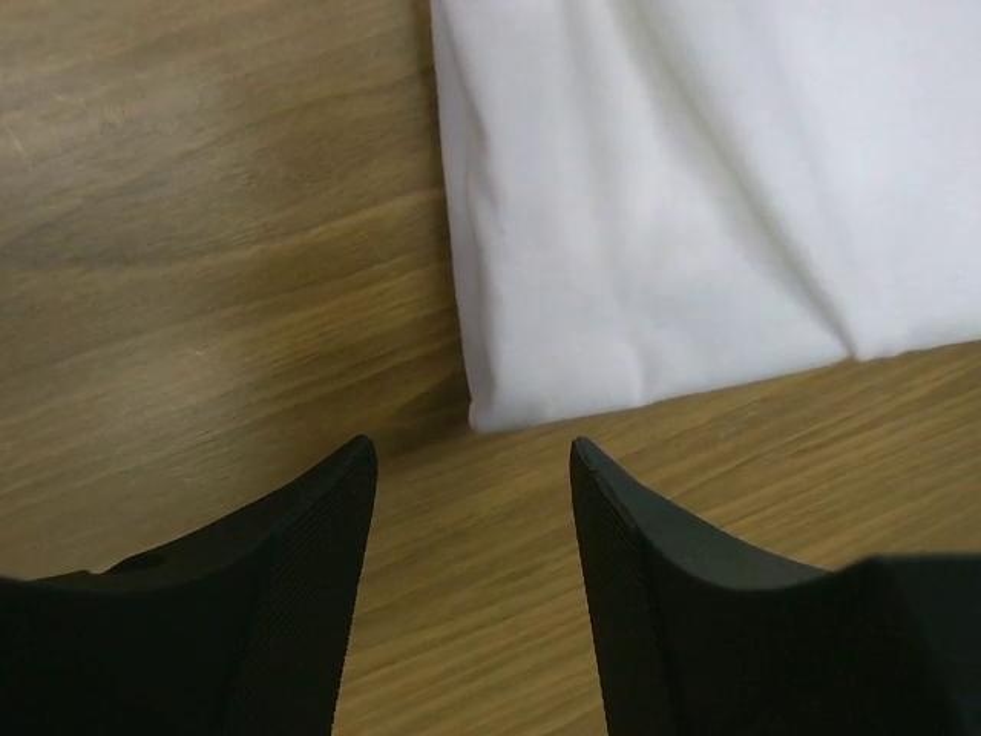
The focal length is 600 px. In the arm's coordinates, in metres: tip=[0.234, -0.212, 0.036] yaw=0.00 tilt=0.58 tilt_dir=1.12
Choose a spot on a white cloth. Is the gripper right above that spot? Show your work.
White cloth: at (707, 192)
Where the gripper would land: (448, 412)
Gap right in the picture ≈ 0.065 m
Gap up in the picture ≈ 0.060 m
Picture right, in the arm's axes = (cos(yaw), sin(yaw)) = (cos(0.00), sin(0.00)) = (1.000, 0.000)
Picture up, in the arm's axes = (-sin(yaw), cos(yaw)) = (0.000, 1.000)
Move = gap right × picture right + gap up × picture up = 0.065 × (1.000, 0.000) + 0.060 × (0.000, 1.000) = (0.065, 0.060) m
New position = tip + move = (0.234, -0.212) + (0.065, 0.060) = (0.299, -0.152) m
Length of the move = √(0.065² + 0.060²) = 0.088 m
Lined up (within 0.02 m)? 0.088 ≥ 0.02, so no
